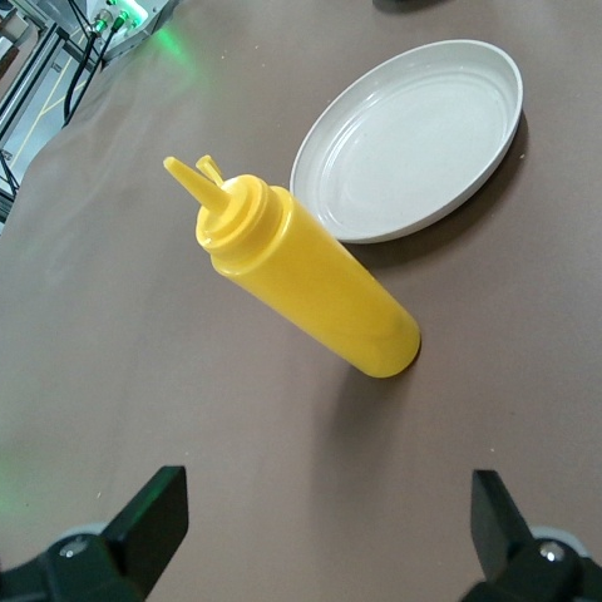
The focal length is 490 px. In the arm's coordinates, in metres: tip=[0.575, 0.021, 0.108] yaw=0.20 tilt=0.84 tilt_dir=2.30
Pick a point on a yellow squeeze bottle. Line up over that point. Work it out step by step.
Yellow squeeze bottle: at (266, 243)
Going straight down, the gripper lands at: (448, 523)
Error right in the image ≈ -0.020 m
Error up in the image ≈ 0.094 m
Image right, in the arm's axes = (cos(yaw), sin(yaw)) = (cos(0.20), sin(0.20)) = (0.980, 0.199)
Image up, in the arm's axes = (-sin(yaw), cos(yaw)) = (-0.199, 0.980)
Move = error right × image right + error up × image up = -0.020 × (0.980, 0.199) + 0.094 × (-0.199, 0.980) = (-0.038, 0.088) m
Target = tip + move = (0.575, 0.021) + (-0.038, 0.088) = (0.537, 0.109) m
Length of the move = √((-0.038)² + 0.088²) = 0.096 m
Lined up already (within 0.02 m)? 0.096 ≥ 0.02, so no
